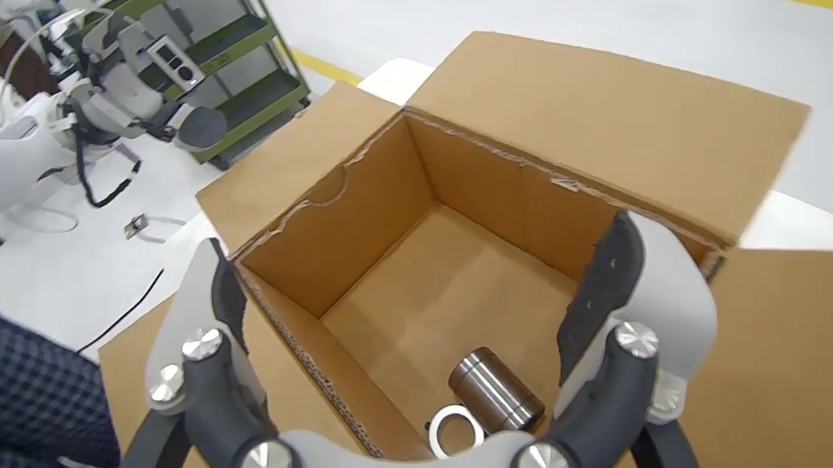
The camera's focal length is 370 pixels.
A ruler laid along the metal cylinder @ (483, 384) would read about 7.4 centimetres.
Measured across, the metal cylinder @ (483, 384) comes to 4.6 centimetres.
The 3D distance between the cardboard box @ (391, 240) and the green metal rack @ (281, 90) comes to 169.6 centimetres.
